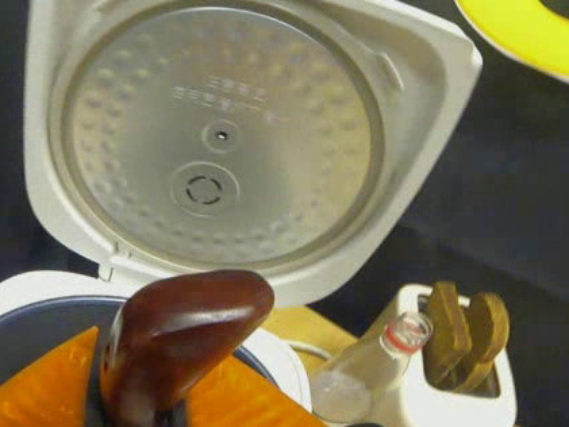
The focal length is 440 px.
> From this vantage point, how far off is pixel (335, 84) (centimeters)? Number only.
20.4
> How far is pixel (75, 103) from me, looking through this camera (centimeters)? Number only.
21.3
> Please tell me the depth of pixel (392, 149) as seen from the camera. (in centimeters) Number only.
22.0
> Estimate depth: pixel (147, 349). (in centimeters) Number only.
8.0
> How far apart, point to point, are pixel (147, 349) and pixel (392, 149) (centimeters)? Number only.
17.5
